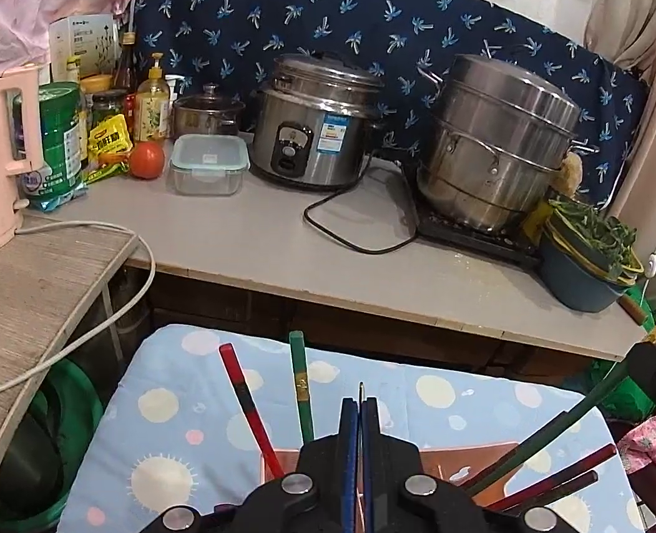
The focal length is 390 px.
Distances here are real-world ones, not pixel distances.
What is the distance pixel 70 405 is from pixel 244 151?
57.7cm

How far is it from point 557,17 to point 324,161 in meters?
0.877

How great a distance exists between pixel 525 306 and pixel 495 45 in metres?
0.682

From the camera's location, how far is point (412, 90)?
0.922 meters

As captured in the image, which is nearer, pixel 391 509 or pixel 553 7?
pixel 391 509

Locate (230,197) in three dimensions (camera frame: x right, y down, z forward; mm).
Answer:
(-184, -132, 703)

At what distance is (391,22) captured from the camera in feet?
2.651

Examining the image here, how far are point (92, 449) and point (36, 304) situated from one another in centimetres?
17.9

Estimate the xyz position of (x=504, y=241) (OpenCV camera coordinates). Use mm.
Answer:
(354, -56, 719)

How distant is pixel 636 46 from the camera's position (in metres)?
0.700

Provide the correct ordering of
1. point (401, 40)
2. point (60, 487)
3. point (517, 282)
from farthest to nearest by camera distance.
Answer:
point (401, 40)
point (517, 282)
point (60, 487)

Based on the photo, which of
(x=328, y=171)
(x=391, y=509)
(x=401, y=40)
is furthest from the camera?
(x=401, y=40)

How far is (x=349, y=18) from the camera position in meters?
0.813

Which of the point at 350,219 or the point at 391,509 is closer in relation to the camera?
the point at 391,509

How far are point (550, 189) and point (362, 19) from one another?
61.6cm

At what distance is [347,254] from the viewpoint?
625mm

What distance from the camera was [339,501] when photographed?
7.2 cm

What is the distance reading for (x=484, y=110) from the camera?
1.974 ft

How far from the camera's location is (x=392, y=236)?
71.2cm

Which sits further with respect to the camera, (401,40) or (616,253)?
(401,40)

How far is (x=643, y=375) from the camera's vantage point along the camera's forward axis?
0.121 metres

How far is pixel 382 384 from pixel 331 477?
0.393 metres

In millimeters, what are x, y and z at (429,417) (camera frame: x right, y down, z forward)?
(120, 180, 424)
